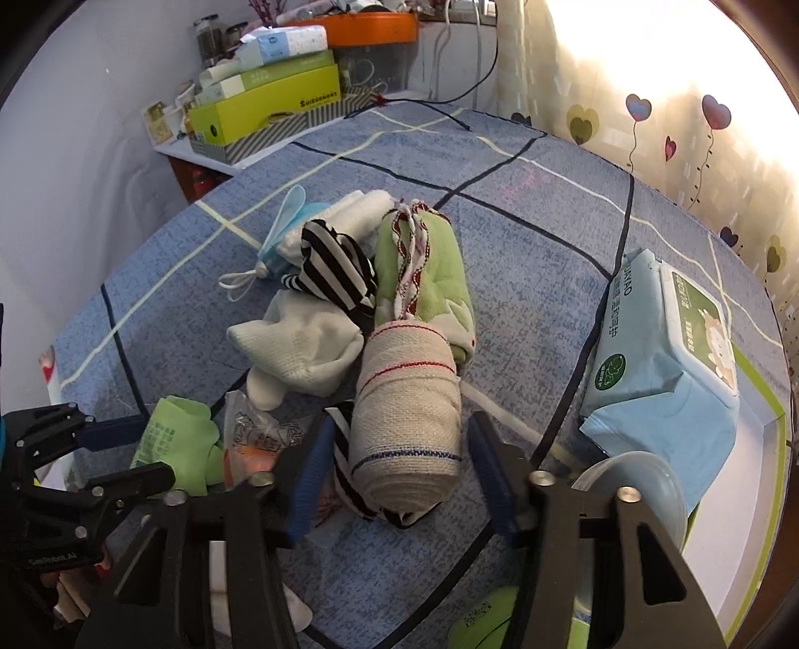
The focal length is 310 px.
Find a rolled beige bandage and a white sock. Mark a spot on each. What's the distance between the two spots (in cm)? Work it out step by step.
Rolled beige bandage: pixel (407, 414), depth ≈ 10.5 cm
White sock: pixel (304, 349), depth ≈ 14.1 cm
Offset across the image ≈ 5.2 cm
Depth offset = 14.1 - 10.5 = 3.6 cm
Total distance = √(offset across the image² + depth offset²) = √(5.2² + 3.6²) = 6.3 cm
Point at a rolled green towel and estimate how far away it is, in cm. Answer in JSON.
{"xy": [425, 279], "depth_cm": 16.6}
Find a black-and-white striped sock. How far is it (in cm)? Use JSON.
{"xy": [334, 269], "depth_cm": 14.3}
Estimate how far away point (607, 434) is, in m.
0.117
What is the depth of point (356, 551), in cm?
12.3
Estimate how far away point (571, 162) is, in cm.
32.8
